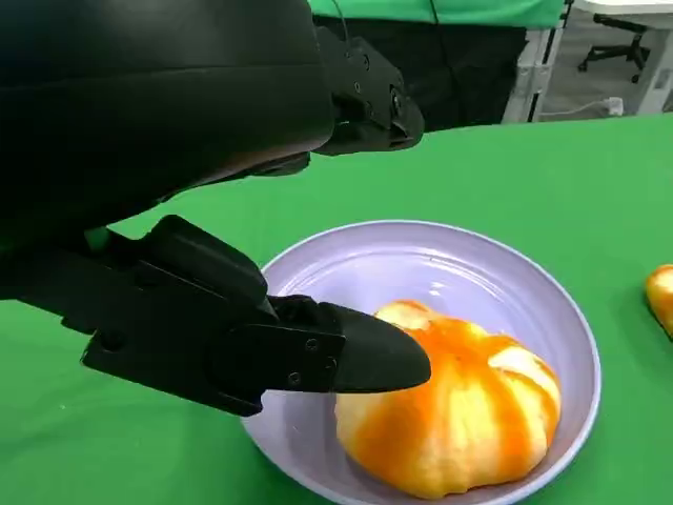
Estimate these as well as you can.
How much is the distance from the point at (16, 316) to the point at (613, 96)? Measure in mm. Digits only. 2459
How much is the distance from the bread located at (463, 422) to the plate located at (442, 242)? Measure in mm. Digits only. 155
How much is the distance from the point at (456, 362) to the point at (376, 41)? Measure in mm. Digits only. 793
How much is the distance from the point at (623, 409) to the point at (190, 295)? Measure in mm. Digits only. 225
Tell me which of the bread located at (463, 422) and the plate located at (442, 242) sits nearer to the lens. bread
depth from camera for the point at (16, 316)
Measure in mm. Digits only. 272
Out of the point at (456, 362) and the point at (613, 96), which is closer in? point at (456, 362)
